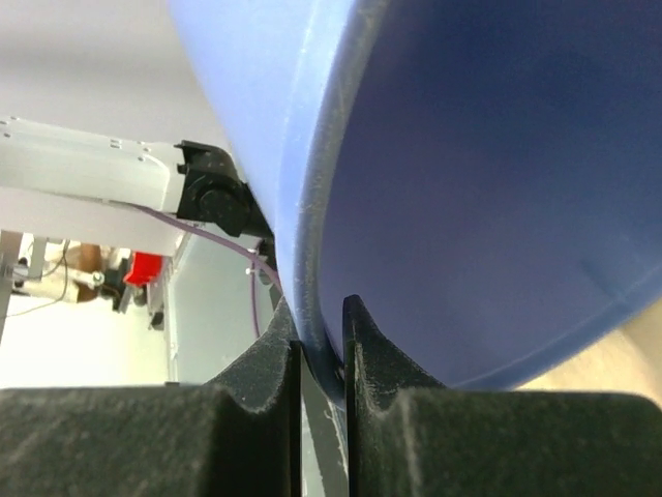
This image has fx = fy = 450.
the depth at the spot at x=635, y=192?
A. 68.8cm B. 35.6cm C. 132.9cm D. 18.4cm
D

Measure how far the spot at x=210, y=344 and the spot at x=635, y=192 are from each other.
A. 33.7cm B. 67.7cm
B

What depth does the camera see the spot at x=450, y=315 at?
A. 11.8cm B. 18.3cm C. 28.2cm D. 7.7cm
B

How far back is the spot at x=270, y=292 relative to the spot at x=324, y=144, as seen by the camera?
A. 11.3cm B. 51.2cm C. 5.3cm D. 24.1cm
B

